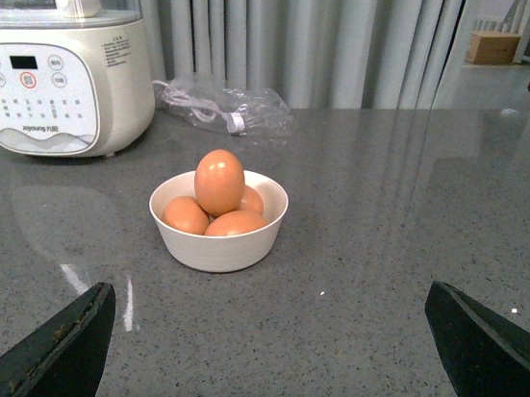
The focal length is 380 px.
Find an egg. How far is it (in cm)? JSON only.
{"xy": [218, 176], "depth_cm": 31.0}
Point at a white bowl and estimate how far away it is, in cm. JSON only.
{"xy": [197, 251], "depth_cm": 29.7}
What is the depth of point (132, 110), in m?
0.50
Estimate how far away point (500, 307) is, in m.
0.29
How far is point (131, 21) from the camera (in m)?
0.48
